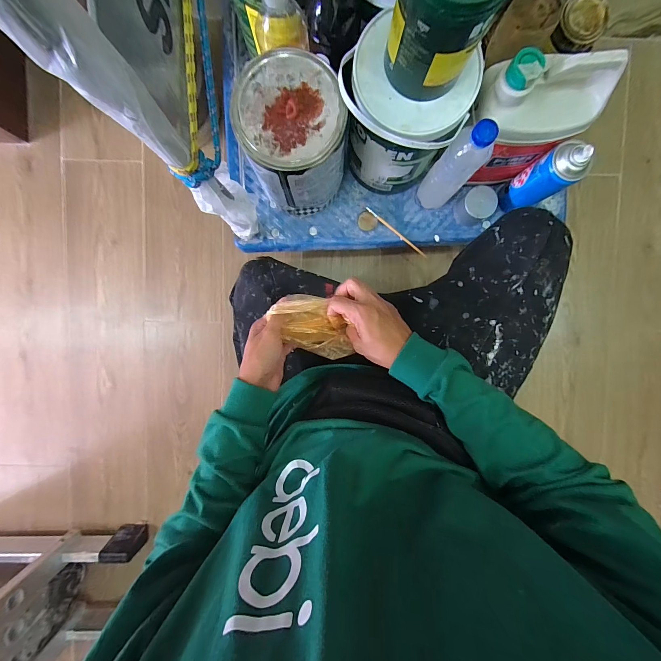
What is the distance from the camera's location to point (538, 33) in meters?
0.454

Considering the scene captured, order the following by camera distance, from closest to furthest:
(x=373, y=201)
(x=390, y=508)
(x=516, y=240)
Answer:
(x=390, y=508), (x=516, y=240), (x=373, y=201)

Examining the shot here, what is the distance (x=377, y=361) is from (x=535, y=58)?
423 mm

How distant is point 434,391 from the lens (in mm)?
367

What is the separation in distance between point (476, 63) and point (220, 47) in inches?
19.59

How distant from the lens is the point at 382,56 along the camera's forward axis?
401mm

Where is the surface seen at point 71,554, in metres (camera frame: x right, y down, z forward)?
(-0.606, 0.523, 0.711)

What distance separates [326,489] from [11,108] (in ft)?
3.656

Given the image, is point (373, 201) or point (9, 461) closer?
point (373, 201)

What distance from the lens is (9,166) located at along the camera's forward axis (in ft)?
2.521

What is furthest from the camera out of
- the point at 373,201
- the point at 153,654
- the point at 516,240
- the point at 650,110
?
the point at 650,110

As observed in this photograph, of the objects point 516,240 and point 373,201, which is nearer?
point 516,240

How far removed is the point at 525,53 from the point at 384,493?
546 millimetres

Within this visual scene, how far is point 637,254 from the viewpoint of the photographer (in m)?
0.761

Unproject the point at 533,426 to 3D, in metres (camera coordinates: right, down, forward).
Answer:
(0.229, 0.108, 0.343)

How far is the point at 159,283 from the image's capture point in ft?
2.534

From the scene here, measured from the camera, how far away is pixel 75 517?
796mm

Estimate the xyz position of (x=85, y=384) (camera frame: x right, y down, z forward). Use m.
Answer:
(-0.627, 0.138, 0.777)

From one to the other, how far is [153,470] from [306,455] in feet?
2.145

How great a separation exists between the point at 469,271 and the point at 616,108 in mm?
733

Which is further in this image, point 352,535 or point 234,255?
point 234,255

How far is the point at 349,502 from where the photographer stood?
0.283m

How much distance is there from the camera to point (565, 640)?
182 millimetres
